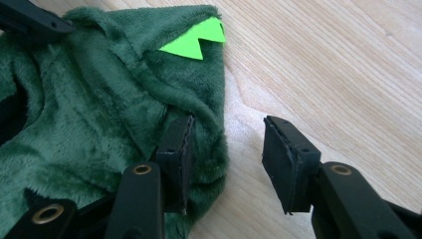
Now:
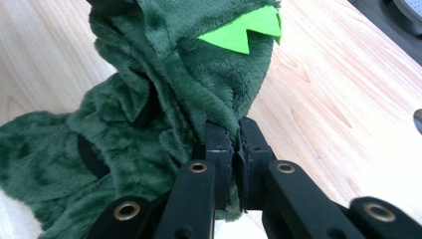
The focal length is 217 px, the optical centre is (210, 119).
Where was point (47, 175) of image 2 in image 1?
out of view
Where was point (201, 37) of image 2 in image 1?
moved
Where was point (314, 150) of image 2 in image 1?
[377, 26]
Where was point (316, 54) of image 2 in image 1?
out of view
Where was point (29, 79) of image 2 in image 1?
out of view
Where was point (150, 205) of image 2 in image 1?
on the gripper
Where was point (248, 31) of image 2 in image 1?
moved
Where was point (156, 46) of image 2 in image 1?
moved
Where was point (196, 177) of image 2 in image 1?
on the gripper
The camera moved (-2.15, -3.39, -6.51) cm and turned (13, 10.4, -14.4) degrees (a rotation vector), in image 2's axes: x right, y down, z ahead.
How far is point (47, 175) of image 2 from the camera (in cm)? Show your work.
Same point in image 1: out of view, so can't triangulate
Depth ≈ 15.3 cm
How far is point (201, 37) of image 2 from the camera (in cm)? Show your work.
Same point in image 1: it moved, so can't triangulate
Depth ≈ 9.0 cm
